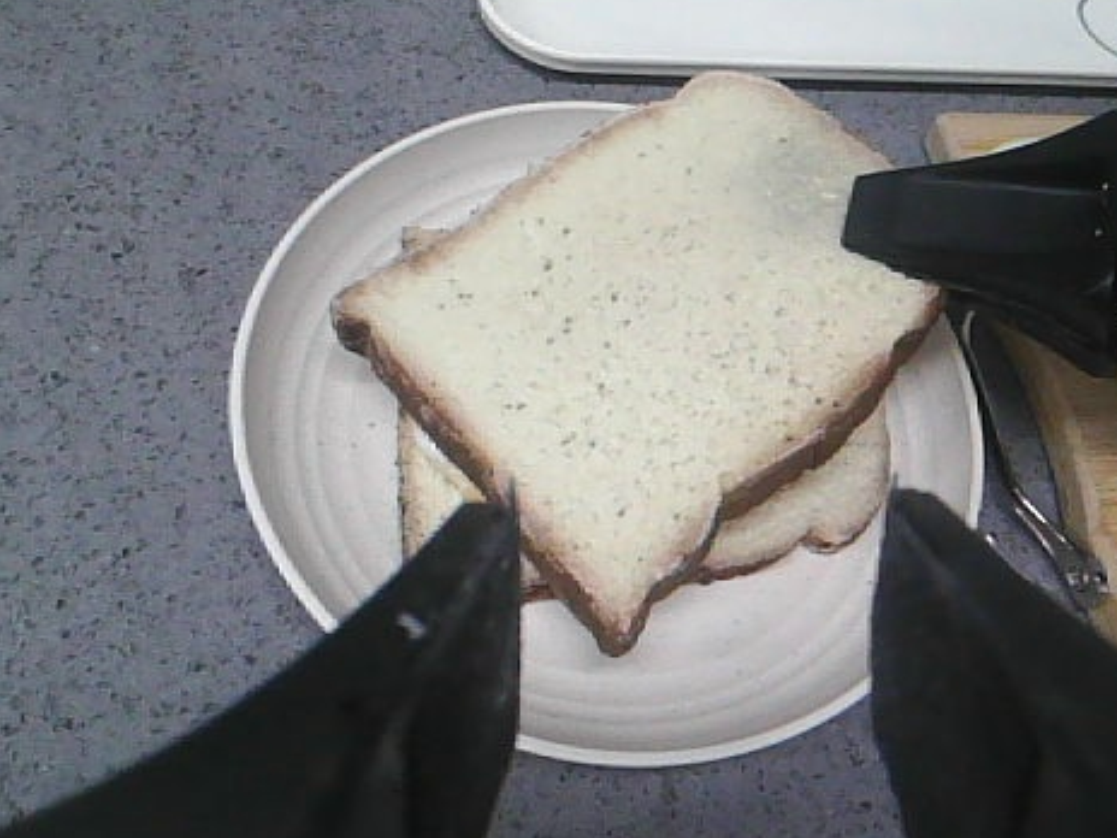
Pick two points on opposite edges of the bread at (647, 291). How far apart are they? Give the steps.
True size: about 11.0 cm
Edge pixels: (542, 167), (799, 470)
Size in the image = sqrt((799 - 542)^2 + (470 - 167)^2) = 397 px
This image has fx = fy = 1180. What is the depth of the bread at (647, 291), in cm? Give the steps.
Distance from the camera = focal length * true size / size in the image = 1180 * 11.0 / 397 = 32.7 cm
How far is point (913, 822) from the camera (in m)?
0.103
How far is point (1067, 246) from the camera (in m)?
0.274
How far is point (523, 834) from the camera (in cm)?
27.1
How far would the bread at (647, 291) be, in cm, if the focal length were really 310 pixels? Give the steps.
Distance from the camera = focal length * true size / size in the image = 310 * 11.0 / 397 = 8.6 cm
